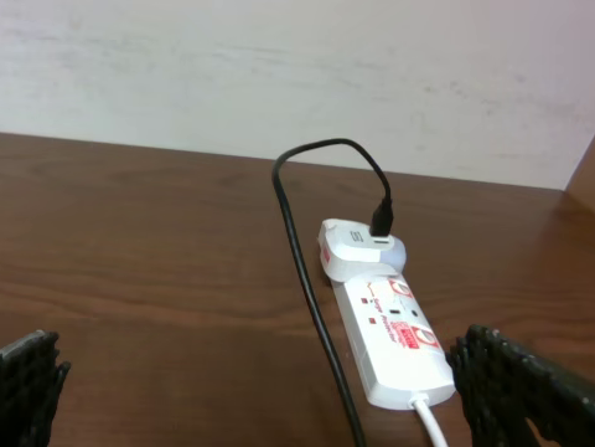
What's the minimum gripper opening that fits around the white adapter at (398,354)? 59 millimetres
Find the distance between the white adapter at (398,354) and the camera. 275 millimetres
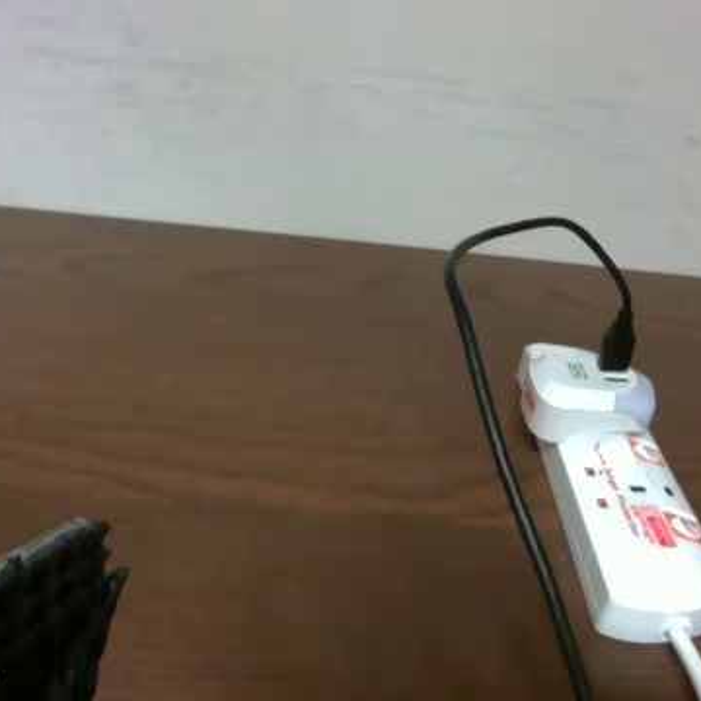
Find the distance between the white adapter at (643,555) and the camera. 275 millimetres
